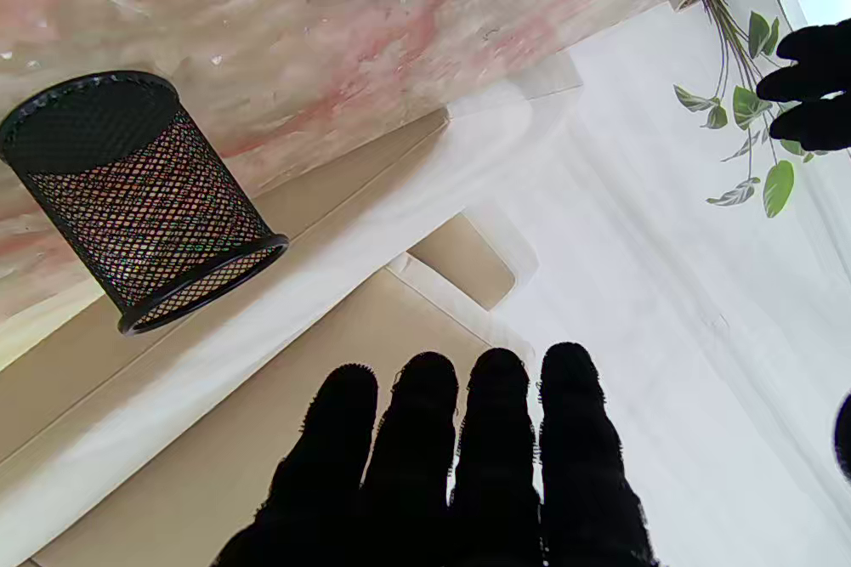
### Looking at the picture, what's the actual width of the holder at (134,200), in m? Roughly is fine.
0.08 m.

